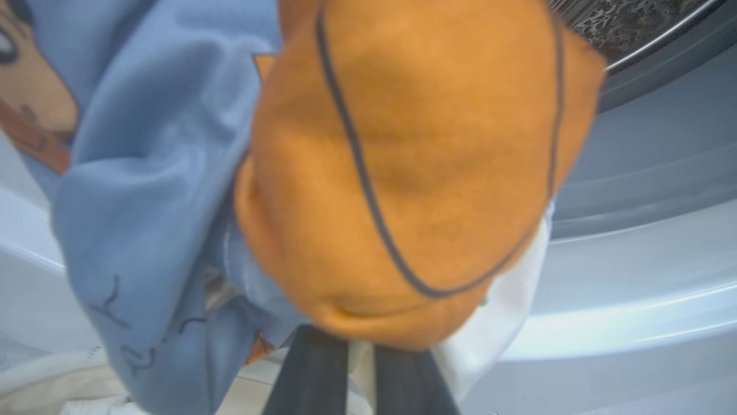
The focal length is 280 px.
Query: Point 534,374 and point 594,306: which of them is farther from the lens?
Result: Point 534,374
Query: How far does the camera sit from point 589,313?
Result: Around 5.2 inches
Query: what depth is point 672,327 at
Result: Around 4.6 inches
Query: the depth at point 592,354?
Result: Around 5.1 inches
